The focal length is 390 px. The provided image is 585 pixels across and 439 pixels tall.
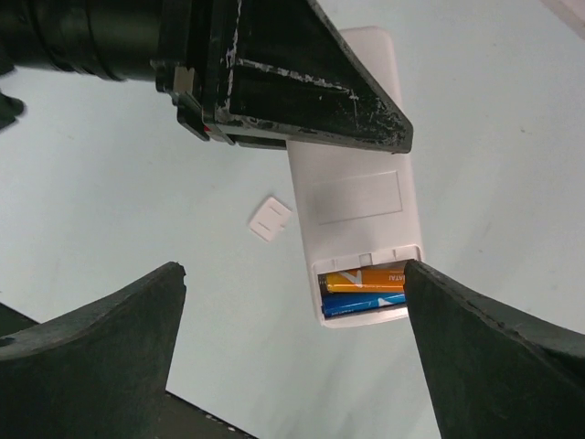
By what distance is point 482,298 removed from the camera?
0.329 ft

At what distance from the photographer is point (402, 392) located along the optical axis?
523mm

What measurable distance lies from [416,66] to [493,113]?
0.421ft

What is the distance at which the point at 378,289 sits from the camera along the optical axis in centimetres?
17.9

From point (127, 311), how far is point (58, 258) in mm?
415

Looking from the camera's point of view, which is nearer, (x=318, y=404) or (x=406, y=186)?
(x=406, y=186)

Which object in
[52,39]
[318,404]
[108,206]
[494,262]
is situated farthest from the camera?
[494,262]

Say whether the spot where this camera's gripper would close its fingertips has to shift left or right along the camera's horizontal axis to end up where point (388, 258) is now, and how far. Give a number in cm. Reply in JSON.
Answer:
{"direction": "right", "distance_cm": 4.3}

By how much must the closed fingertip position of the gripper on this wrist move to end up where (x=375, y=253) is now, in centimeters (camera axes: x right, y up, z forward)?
(3.7, 0.2, 2.8)

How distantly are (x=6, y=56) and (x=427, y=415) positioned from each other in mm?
581

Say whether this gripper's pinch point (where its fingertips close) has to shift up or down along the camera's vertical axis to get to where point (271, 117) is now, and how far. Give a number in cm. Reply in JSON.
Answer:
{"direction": "up", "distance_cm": 5.8}

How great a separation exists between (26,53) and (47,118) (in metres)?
0.320

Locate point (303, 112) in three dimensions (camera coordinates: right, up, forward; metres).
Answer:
(0.005, 0.044, 0.161)

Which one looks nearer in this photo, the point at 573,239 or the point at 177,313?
the point at 177,313

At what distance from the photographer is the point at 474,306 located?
0.095 m

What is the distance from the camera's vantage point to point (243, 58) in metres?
0.150

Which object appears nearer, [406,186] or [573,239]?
[406,186]

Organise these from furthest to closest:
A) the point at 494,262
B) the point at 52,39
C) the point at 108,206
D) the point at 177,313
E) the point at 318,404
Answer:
1. the point at 494,262
2. the point at 318,404
3. the point at 108,206
4. the point at 52,39
5. the point at 177,313

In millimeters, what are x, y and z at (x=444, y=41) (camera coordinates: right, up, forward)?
(205, 239, 525)

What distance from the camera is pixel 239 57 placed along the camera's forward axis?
149 millimetres

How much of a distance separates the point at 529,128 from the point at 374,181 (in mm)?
493

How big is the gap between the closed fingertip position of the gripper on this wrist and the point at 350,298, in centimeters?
4.5

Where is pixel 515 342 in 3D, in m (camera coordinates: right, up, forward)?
(0.042, -0.023, 0.073)

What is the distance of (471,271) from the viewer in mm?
537

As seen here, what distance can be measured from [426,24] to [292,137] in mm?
459

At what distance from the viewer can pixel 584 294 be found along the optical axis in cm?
56.9

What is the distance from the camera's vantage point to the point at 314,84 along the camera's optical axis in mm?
160
